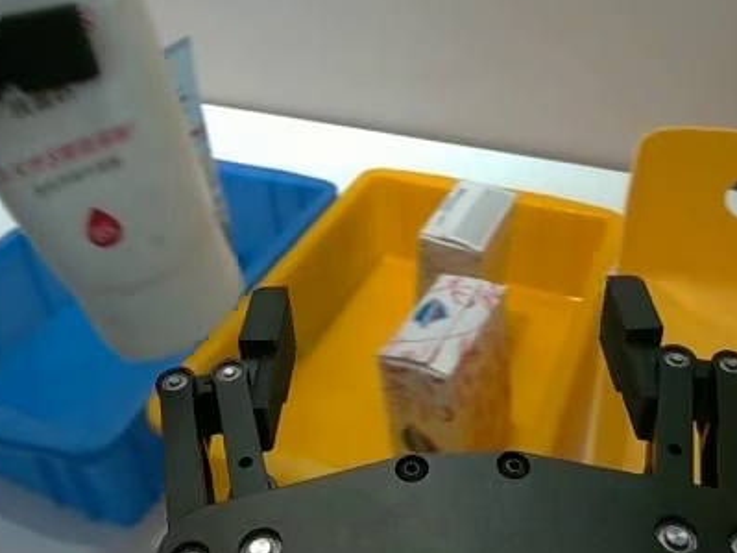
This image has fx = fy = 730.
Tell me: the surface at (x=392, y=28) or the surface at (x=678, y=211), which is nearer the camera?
The surface at (x=678, y=211).
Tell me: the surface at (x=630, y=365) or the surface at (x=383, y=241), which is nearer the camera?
The surface at (x=630, y=365).
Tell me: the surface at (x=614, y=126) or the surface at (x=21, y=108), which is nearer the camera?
The surface at (x=21, y=108).
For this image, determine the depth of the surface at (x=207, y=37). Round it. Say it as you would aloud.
Twenty-seven inches.
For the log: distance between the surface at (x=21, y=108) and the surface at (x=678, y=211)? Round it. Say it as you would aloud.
Thirteen inches.
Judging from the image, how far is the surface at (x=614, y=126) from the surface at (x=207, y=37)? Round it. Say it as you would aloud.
Fifteen inches.
